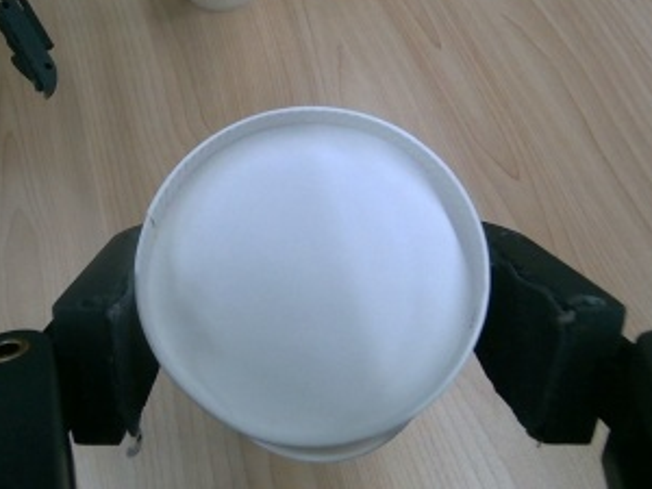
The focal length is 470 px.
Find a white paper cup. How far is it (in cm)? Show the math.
Location: (311, 272)
Edges: (180, 165), (444, 385)
Size in the image = sqrt((444 - 180)^2 + (385 - 165)^2) = 344 px
Physical size: about 5.7 cm
Depth = focal length * physical size / size in the image = 470 * 5.7 / 344 = 7.8 cm
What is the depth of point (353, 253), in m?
0.080
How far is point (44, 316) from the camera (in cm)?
26.5
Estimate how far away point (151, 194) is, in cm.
28.4
